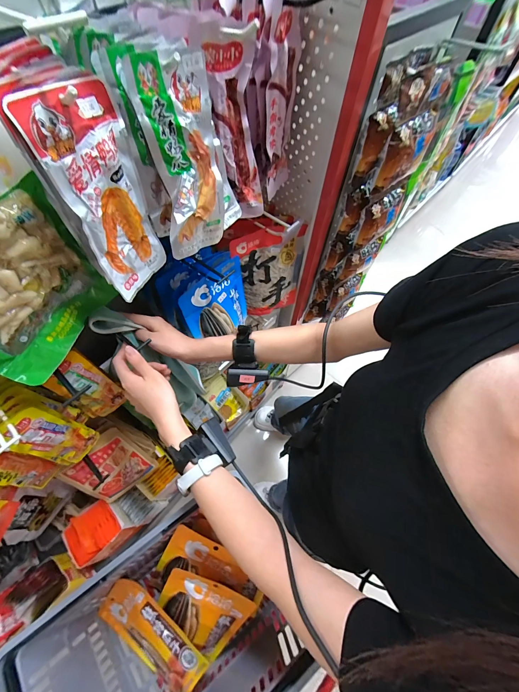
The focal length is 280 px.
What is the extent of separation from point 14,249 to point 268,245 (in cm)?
46.4

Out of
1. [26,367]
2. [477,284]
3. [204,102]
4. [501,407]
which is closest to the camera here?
[501,407]

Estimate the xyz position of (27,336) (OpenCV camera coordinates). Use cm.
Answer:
(-29.1, -1.2, 34.7)

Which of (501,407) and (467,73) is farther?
(467,73)

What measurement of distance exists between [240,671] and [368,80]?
1.019m

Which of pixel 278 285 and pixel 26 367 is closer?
pixel 26 367

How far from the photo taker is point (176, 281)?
0.547 meters

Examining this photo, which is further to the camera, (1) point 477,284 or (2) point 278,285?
(2) point 278,285

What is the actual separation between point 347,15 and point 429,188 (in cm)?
223.8

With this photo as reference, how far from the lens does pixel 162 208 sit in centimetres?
37.3

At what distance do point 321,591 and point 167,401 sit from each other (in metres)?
0.273

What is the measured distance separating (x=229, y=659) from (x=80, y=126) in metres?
0.830

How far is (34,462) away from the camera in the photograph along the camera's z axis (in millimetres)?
502

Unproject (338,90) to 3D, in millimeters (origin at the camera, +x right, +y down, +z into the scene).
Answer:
(119, -388, 420)

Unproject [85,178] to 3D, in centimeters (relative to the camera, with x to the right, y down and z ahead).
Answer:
(-16.0, -15.4, 25.3)

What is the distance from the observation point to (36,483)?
1.774ft

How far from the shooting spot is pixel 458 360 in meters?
0.202

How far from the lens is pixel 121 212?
0.979ft

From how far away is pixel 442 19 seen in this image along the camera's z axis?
0.421 m

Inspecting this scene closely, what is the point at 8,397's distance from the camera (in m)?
0.429

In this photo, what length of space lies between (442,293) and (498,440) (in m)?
0.115

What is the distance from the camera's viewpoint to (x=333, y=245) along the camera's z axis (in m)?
0.628

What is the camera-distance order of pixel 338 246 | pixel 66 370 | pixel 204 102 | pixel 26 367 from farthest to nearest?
1. pixel 338 246
2. pixel 66 370
3. pixel 26 367
4. pixel 204 102
